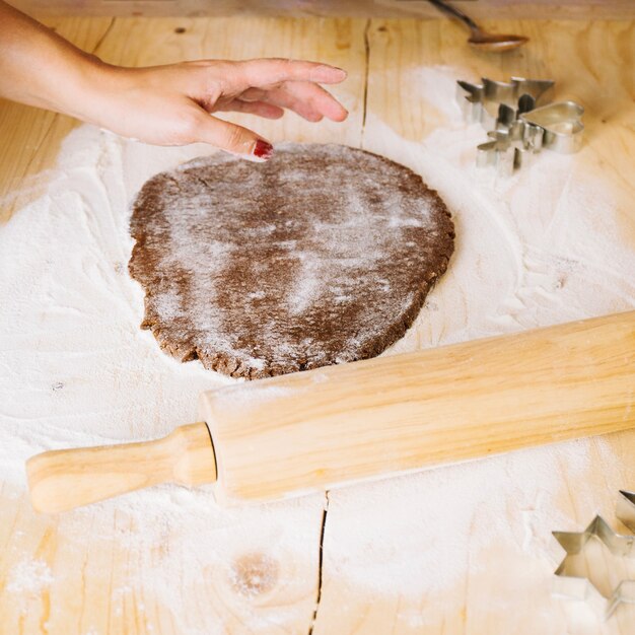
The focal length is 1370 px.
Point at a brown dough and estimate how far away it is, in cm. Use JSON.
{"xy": [285, 257], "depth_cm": 86.6}
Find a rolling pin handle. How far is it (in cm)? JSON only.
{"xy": [120, 468], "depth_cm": 69.7}
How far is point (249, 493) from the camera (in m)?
0.70
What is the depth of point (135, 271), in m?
0.86
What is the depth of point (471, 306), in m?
0.85
